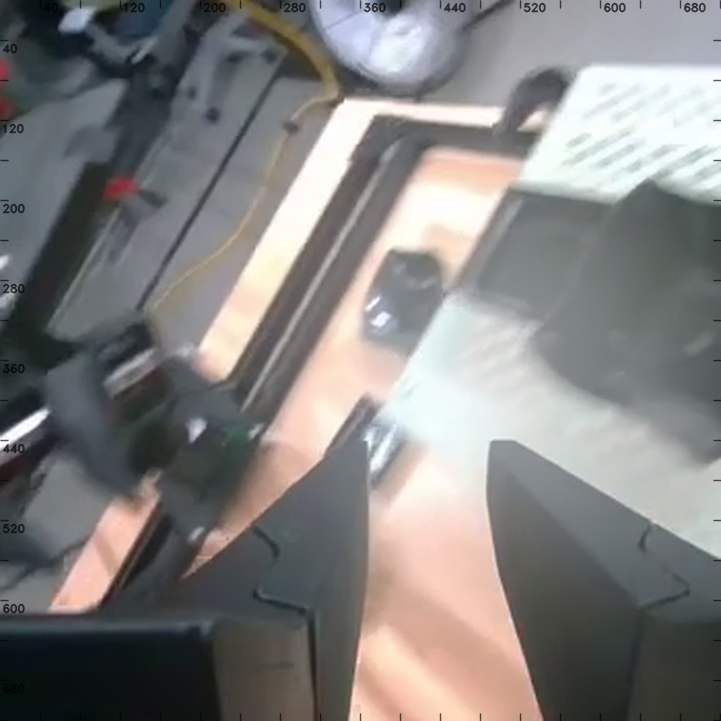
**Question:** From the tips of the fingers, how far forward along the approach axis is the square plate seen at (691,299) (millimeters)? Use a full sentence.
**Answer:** Looking down the gripper's axis, the fingertips are behind the square plate seen at (691,299) by 148 millimetres.

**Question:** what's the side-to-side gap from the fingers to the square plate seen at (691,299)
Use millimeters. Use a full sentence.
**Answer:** The horizontal offset in the image from the tool tip to the square plate seen at (691,299) is 109 millimetres to the right.

